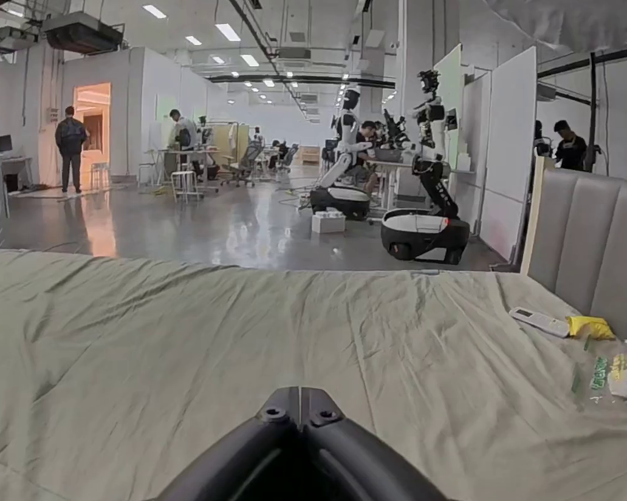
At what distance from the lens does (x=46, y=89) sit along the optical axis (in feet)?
17.104

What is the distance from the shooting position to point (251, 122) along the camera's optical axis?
6.630 meters

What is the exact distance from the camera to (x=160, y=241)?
3.094m

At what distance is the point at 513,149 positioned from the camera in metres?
2.459

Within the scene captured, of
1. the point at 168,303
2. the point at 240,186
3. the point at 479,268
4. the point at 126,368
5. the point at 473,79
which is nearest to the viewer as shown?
the point at 126,368

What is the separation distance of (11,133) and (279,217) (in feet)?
20.372

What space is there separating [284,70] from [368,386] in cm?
763.2

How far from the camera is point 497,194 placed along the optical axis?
2.849m

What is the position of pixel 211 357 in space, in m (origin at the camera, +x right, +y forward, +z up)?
(-0.169, 0.542, -0.179)

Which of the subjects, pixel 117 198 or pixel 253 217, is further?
pixel 117 198

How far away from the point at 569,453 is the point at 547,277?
668mm

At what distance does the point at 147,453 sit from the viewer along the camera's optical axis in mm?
332

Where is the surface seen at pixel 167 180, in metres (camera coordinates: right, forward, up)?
(-2.845, 6.246, 1.373)

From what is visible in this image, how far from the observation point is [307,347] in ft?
1.966

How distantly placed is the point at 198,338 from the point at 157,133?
705.8 centimetres

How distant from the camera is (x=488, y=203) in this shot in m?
3.078

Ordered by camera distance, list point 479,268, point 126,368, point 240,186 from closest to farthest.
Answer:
point 126,368 < point 479,268 < point 240,186

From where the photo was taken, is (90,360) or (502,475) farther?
(90,360)

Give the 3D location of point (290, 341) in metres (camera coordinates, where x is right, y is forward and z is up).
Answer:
(-0.042, 0.613, -0.166)

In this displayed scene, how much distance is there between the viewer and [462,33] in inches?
210.51

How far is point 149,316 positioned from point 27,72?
7.976 m

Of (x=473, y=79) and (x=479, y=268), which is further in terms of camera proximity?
(x=473, y=79)

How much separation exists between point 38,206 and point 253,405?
589.8 centimetres
